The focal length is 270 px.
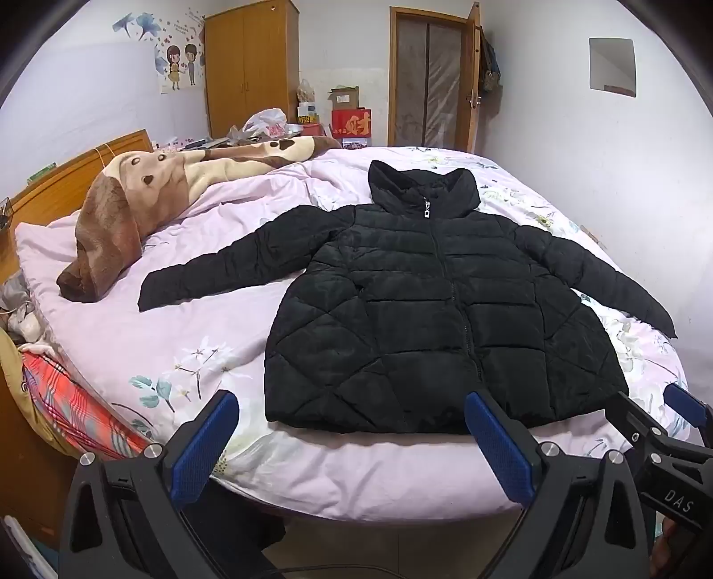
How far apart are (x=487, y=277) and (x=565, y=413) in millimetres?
256

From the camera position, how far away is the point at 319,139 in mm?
1120

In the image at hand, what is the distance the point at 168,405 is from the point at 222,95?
273.9 cm

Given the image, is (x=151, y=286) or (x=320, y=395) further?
(x=151, y=286)

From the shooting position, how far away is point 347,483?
228 millimetres

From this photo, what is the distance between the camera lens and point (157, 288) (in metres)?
0.450

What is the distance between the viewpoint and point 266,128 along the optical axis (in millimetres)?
1702

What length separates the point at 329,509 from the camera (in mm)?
217

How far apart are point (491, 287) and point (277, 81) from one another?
2539 millimetres

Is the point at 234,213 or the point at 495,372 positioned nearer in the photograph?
the point at 495,372

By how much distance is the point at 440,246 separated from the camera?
1.649ft

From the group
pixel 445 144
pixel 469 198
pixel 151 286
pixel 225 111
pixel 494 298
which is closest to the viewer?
pixel 494 298

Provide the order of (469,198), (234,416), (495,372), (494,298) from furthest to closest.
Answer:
1. (469,198)
2. (494,298)
3. (495,372)
4. (234,416)

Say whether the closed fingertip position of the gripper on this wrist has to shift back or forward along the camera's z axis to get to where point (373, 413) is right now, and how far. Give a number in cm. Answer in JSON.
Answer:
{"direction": "forward", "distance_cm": 13.1}

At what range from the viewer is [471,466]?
0.229 meters

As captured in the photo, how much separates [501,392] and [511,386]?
0.019 m

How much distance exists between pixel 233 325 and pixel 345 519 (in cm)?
30.8

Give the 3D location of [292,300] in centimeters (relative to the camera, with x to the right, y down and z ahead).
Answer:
(-8.5, -1.5, 38.3)

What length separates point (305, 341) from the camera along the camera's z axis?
323 mm

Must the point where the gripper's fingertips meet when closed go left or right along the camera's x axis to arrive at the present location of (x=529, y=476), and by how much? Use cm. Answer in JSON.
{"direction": "right", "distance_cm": 5.2}

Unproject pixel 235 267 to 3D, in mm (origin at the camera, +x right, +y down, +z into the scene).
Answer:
(-226, -85, 490)

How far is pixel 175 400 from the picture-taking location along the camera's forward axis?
0.863ft

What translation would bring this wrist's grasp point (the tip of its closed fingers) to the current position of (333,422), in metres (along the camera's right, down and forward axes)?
(-0.019, 0.074, 0.122)

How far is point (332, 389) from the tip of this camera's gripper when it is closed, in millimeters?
151

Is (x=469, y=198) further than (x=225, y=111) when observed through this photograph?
No

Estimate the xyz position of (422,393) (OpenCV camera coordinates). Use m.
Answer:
(0.073, 0.086, 0.274)

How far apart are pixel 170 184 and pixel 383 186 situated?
65.8 centimetres
